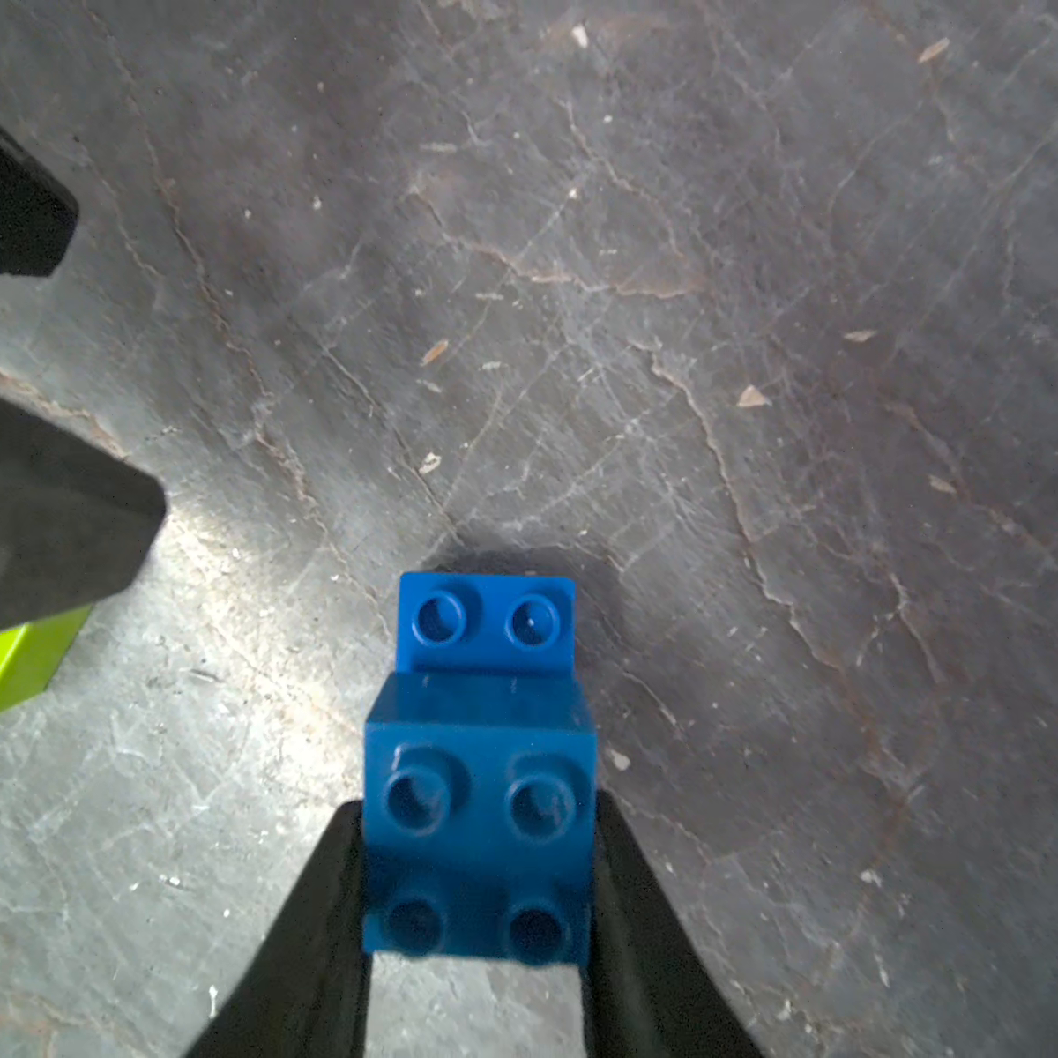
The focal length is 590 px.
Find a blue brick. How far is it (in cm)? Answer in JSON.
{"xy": [478, 747], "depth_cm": 8.1}
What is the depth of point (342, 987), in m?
0.064
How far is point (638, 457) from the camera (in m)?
0.124
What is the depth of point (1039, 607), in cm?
12.3
